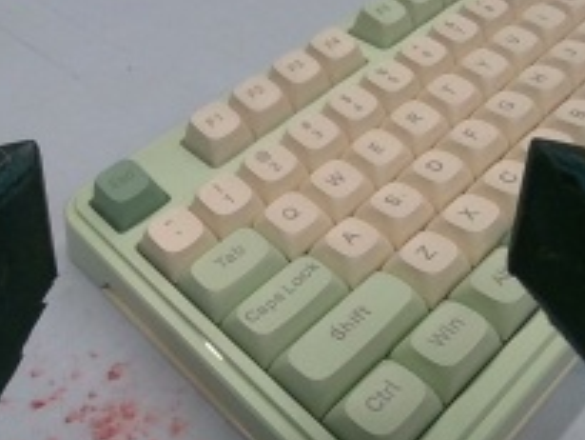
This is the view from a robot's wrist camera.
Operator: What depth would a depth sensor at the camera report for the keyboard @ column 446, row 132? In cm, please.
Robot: 20.7 centimetres.
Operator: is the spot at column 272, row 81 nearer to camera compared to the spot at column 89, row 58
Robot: Yes.
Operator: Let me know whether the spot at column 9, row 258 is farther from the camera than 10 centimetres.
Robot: No.
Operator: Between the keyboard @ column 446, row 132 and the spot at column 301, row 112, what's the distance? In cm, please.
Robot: 5.0 centimetres.
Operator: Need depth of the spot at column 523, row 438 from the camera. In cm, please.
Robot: 16.2 centimetres.
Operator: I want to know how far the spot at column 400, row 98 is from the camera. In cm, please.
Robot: 21.4 centimetres.
